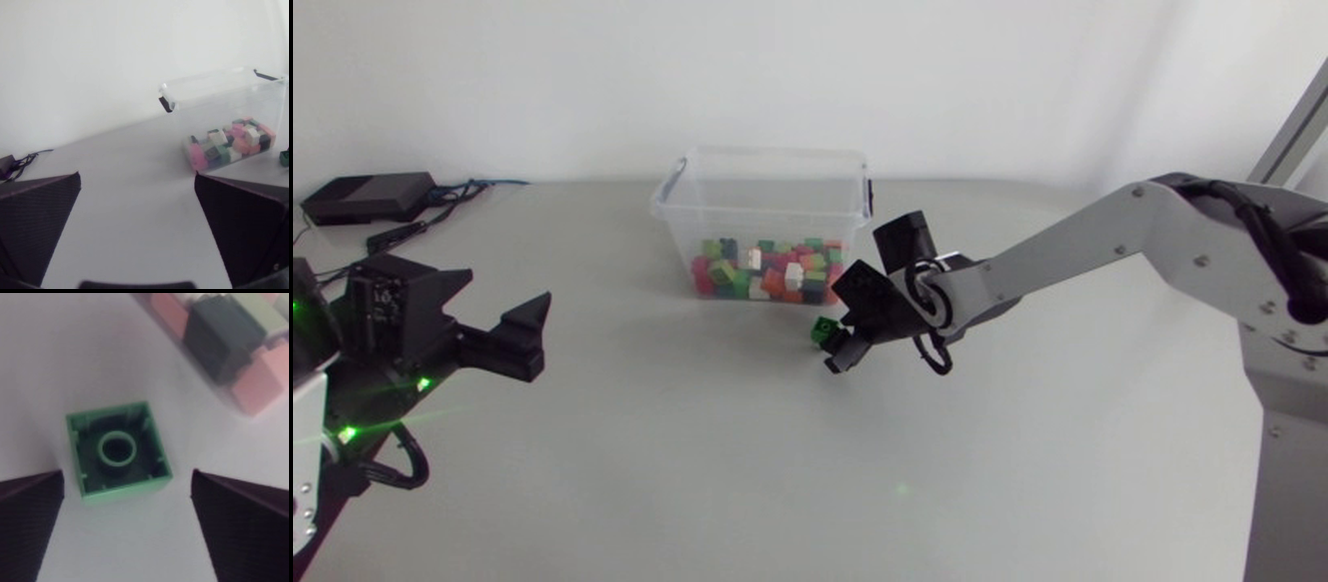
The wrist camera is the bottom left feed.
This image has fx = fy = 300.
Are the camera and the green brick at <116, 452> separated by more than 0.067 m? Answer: yes
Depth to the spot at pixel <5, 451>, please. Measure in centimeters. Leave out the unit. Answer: 11.9
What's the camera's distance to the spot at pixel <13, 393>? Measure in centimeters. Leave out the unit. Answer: 13.0
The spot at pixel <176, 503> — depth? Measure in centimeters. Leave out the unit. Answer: 12.1
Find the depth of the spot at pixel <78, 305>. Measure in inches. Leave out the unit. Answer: 6.3
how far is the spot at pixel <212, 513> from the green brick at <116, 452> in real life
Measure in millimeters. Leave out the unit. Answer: 41
